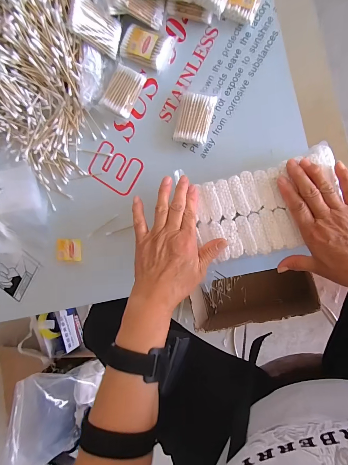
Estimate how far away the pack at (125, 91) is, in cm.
43.0
